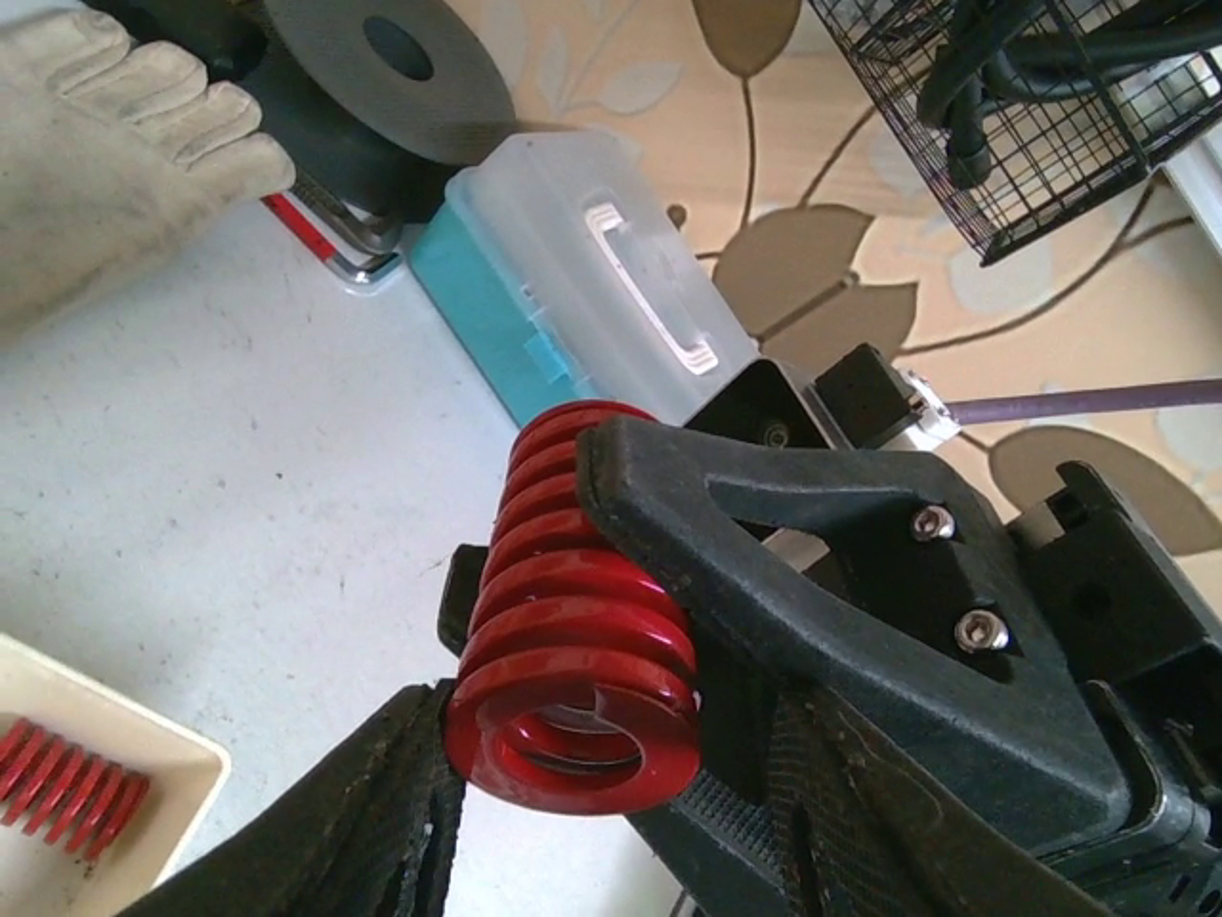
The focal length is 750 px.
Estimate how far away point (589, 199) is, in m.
0.483
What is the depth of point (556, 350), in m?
0.485
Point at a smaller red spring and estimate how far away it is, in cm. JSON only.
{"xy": [67, 784], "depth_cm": 26.0}
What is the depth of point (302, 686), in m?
0.358
